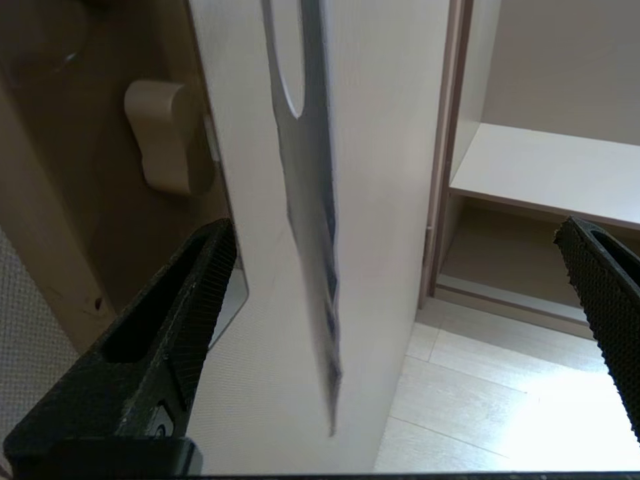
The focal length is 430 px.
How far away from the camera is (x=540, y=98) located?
3.952ft

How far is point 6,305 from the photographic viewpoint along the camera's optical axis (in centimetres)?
13.1

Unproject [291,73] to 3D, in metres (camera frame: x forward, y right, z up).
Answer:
(0.284, -0.018, 0.107)

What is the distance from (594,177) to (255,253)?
112.7cm

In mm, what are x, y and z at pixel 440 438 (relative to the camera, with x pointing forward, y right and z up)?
(1016, 289, -477)

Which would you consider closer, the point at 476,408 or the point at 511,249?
the point at 476,408

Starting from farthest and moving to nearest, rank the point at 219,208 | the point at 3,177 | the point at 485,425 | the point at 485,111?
the point at 485,111
the point at 485,425
the point at 219,208
the point at 3,177

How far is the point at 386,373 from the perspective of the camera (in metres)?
0.909

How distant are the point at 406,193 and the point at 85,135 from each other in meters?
0.684

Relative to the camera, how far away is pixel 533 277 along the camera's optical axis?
1307 millimetres

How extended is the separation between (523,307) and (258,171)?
1177 millimetres

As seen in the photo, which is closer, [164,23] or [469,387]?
[164,23]

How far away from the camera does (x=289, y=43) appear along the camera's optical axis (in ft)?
0.905

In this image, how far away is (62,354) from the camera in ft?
0.496

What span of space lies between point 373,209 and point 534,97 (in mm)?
937

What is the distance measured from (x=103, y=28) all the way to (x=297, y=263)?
0.240m

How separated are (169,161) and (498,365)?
1.191m

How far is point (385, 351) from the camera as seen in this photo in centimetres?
84.4

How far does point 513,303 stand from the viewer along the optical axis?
1.239 metres

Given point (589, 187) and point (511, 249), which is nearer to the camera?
point (589, 187)

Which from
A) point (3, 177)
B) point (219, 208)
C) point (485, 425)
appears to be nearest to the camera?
point (3, 177)

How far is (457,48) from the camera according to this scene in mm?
867

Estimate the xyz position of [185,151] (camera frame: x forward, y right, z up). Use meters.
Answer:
(0.132, -0.039, 0.026)
